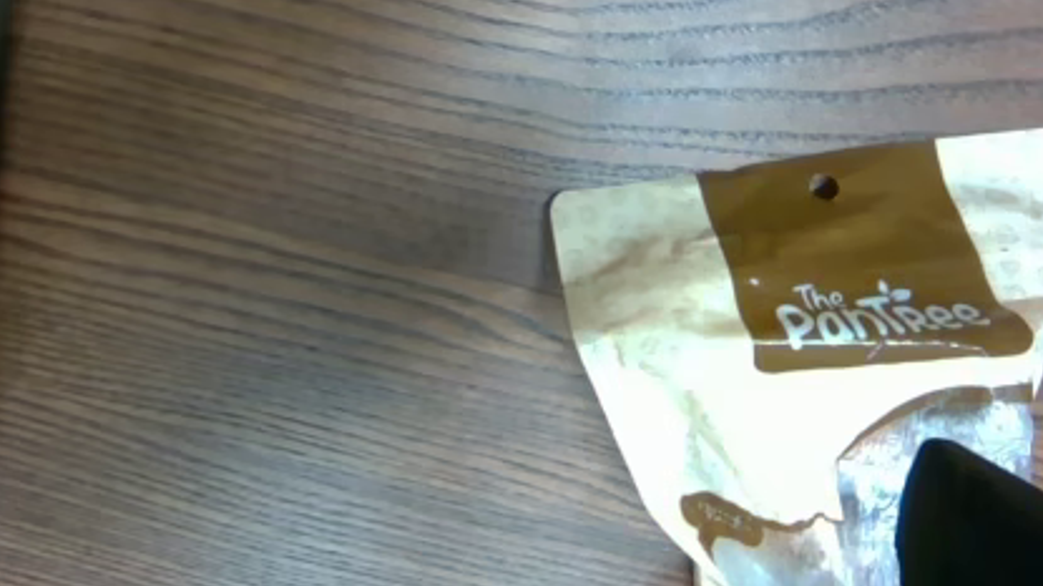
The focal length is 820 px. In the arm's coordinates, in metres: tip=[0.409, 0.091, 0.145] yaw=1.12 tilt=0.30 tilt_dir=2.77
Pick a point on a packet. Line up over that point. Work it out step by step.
Packet: pixel (833, 300)
Where the gripper would land: (435, 236)
Error right in the image ≈ 0.105 m
Error up in the image ≈ -0.010 m
Image right, in the arm's axes = (cos(yaw), sin(yaw)) = (cos(1.12), sin(1.12)) = (0.436, 0.900)
Image up, in the arm's axes = (-sin(yaw), cos(yaw)) = (-0.900, 0.436)
Move = error right · image right + error up · image up = 0.105 · (0.436, 0.900) + (-0.010) · (-0.900, 0.436) = (0.055, 0.090) m
New position = tip + move = (0.409, 0.091) + (0.055, 0.090) = (0.464, 0.181) m
Distance to move = √(0.055² + 0.090²) = 0.105 m
Already lined up (within 0.02 m)? 0.105 ≥ 0.02, so no
